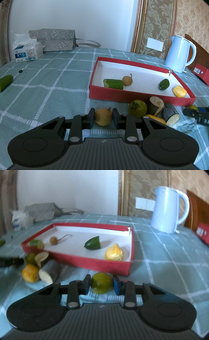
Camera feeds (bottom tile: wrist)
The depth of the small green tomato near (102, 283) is 0.121 m.
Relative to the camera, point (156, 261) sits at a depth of 0.218 m.
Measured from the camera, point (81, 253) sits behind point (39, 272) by 0.093 m.
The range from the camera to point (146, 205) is 0.623 m.
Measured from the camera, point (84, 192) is 0.712 m away.
